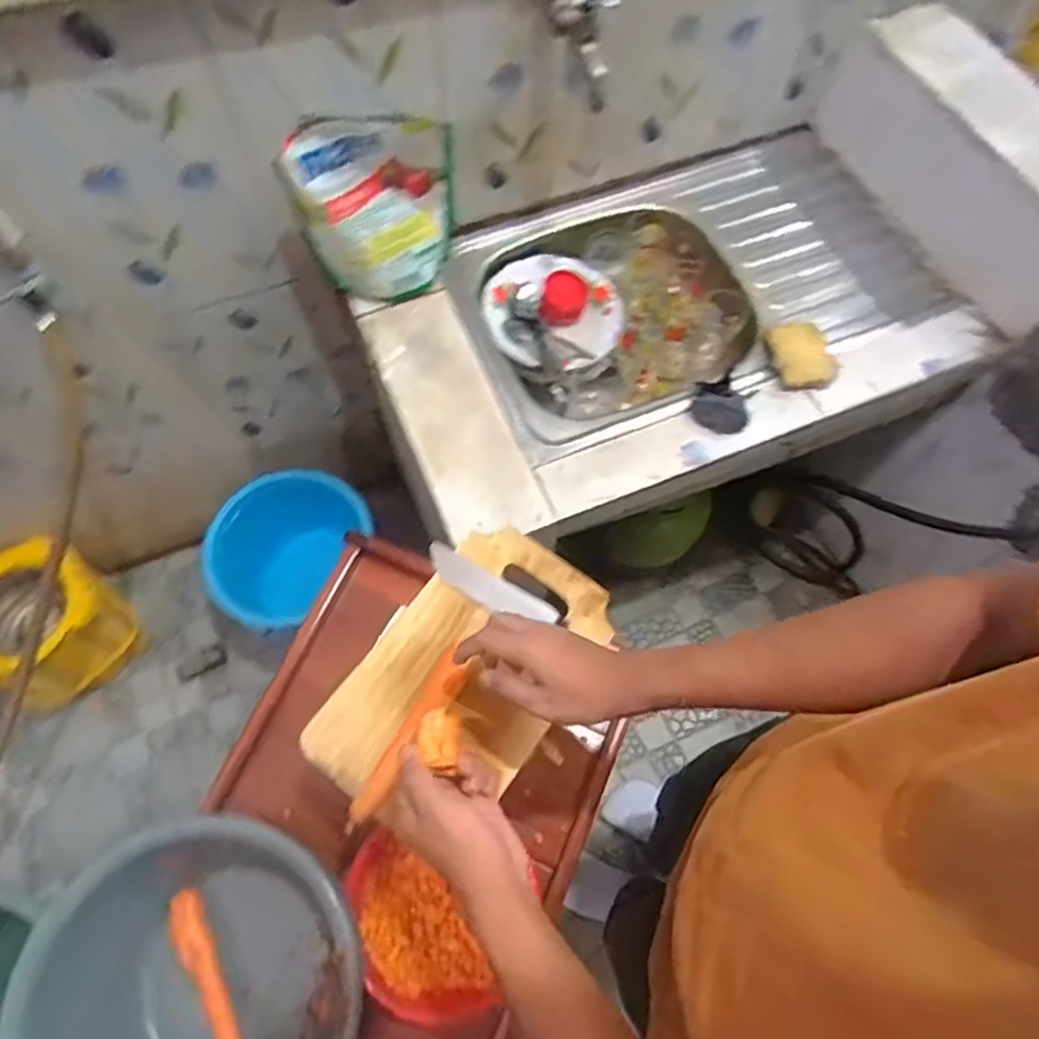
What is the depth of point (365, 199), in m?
0.797
